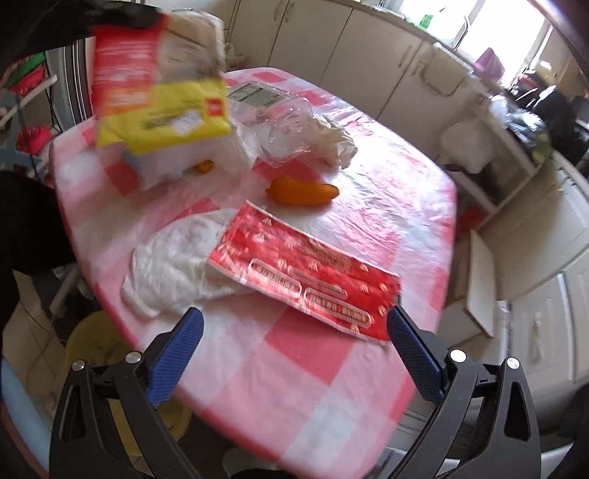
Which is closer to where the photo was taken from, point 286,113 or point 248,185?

point 286,113

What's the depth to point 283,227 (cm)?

17.1

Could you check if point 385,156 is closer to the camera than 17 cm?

no

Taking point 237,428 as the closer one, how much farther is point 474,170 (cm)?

53.4

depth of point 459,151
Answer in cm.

63.7

